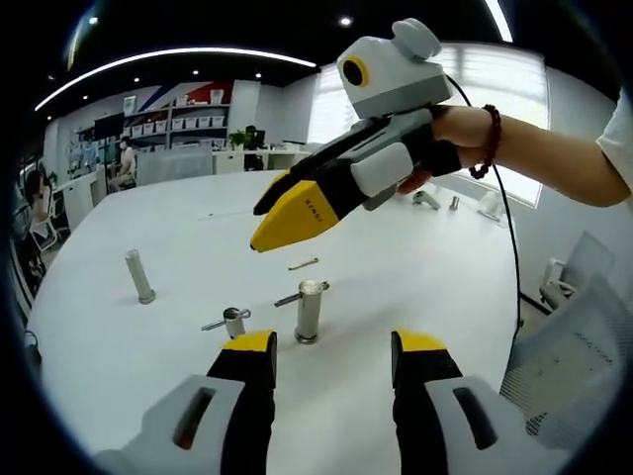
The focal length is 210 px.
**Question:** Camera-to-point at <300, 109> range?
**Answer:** 392.0cm

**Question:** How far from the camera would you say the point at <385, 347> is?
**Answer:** 19.1cm

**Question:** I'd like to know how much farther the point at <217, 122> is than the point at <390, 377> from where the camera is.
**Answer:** 349.7cm

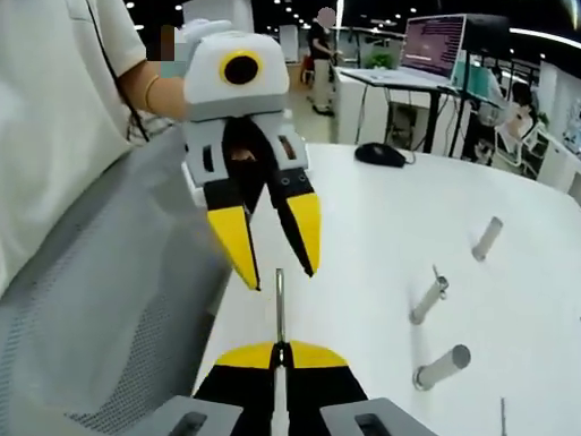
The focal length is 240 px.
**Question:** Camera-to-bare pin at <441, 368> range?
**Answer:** 12.4cm

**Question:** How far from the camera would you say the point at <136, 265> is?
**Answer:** 20.4cm

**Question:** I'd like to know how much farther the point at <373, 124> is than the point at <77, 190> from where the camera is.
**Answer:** 166.8cm

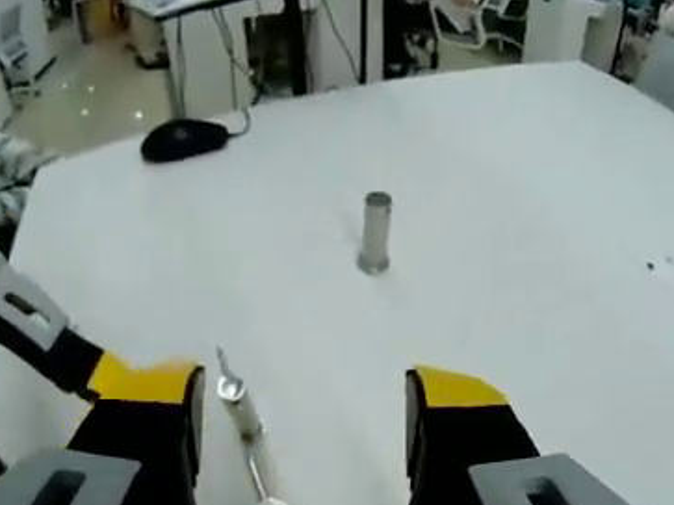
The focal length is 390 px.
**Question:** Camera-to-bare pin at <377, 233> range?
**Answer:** 28.3cm

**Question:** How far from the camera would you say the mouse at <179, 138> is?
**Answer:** 42.0cm

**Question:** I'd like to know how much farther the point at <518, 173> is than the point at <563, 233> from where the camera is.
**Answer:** 7.0cm

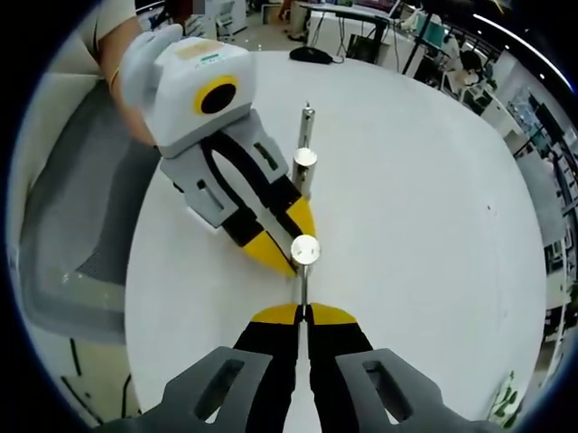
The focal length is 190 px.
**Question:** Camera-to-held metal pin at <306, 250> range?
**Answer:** 11.8cm

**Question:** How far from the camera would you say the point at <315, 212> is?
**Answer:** 20.1cm

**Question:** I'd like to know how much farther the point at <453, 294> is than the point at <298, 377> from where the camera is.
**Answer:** 3.8cm

